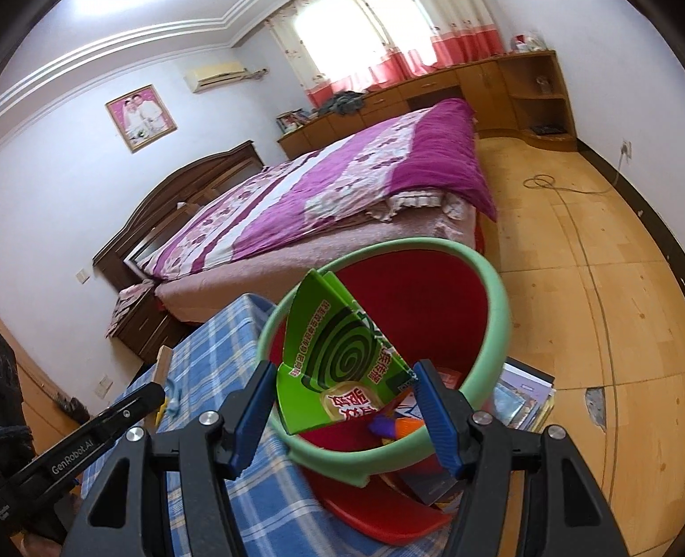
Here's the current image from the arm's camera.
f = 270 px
Depth estimate for the flattened green mosquito-coil box at pixel (339, 365), please. Report lengths in cm. 12.1 centimeters.
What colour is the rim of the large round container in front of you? Light green
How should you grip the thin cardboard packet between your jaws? Gently, without crushing it
Is the spot at pixel (307, 490) less than 9 centimeters out from the lens? Return a boolean. False
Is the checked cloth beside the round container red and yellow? No, the checked cloth is blue and white.
